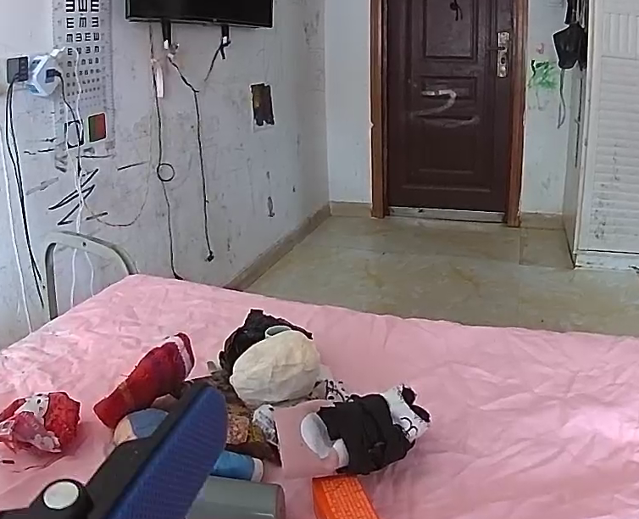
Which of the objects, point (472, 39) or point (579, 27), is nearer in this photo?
point (579, 27)

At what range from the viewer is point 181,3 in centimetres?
158.6

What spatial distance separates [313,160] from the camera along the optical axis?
3.033 m

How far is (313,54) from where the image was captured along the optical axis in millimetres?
2836

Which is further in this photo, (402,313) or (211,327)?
(402,313)

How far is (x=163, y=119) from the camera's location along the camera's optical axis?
1.694 m

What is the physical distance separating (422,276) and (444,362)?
2.049m

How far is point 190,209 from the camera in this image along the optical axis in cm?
191.9

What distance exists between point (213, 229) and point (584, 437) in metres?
1.930

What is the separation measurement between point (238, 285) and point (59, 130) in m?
1.197

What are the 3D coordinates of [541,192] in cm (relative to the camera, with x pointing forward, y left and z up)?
(286.7, -130.5, 40.1)

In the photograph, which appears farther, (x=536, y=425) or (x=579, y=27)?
(x=579, y=27)

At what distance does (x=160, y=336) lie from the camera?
1.459ft

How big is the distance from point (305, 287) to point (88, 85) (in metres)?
1.352

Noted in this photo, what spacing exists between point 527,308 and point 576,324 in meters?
0.230

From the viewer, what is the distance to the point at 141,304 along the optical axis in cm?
50.0

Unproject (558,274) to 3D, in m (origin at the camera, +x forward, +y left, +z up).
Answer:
(2.288, -1.131, -0.078)

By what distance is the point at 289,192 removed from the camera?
277.4 centimetres

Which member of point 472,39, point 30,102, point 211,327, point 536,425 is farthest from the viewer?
point 472,39

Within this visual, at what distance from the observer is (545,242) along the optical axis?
268.2cm

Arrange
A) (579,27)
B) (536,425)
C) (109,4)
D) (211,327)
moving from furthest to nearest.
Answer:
(579,27) > (109,4) > (211,327) > (536,425)

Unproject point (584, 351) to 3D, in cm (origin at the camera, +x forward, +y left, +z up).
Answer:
(36.0, -20.2, -7.4)

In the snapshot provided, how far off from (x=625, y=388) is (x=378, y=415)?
0.594 feet
